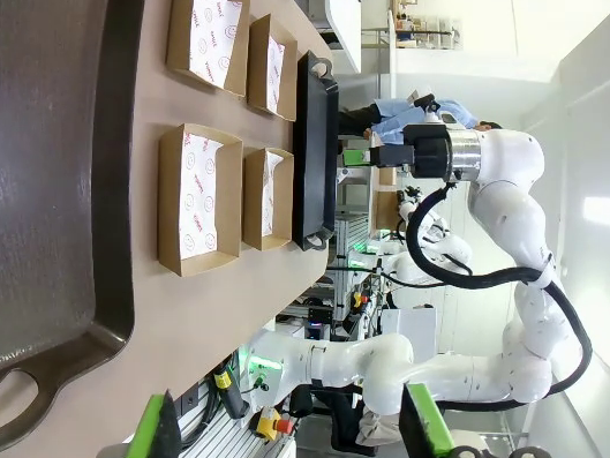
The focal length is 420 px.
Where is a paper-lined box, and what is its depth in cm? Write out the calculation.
Pixel: (193, 248)
Edge pixels: (200, 126), (200, 271)
Span in the image = 271 − 126 = 145 px
Physical span ≈ 15.5 cm
Distance = focal length × physical span / span in the image = 420 × 15.5 / 145 = 44.9 cm
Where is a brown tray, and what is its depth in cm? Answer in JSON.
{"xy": [38, 54], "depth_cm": 22.1}
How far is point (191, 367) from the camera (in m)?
0.474
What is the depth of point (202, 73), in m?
0.416
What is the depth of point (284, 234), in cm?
72.5
